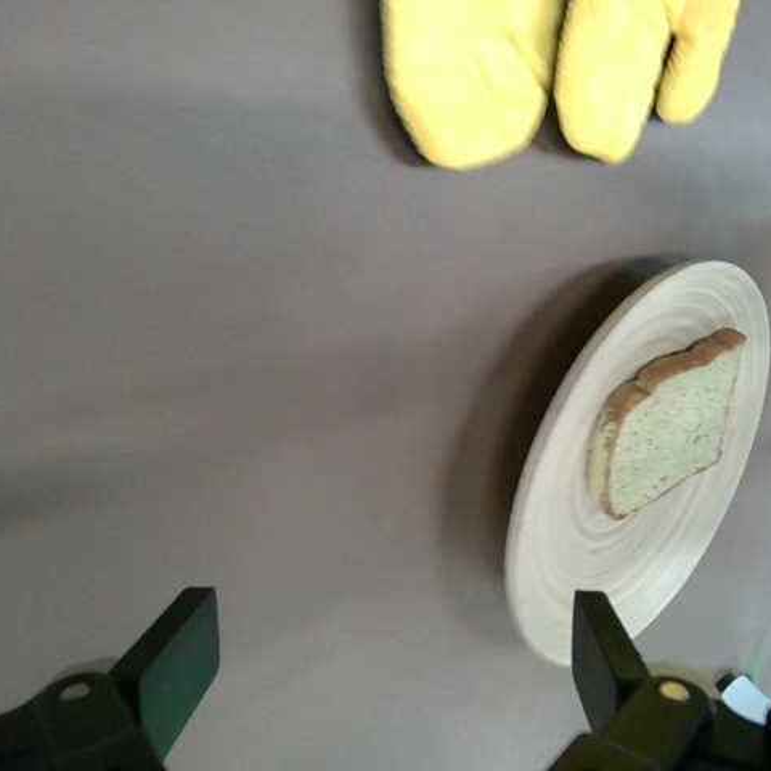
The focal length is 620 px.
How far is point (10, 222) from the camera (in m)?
0.186
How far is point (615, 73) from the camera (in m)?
0.303
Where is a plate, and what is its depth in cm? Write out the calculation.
Location: (566, 546)
Opposite edges: (554, 660), (717, 262)
Apparent size = sqrt((717 - 554)**2 + (660 - 262)**2) = 430 px
Real size ~ 28.6 cm
Depth = focal length * real size / apparent size = 620 * 28.6 / 430 = 41.2 cm
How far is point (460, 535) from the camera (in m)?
0.377
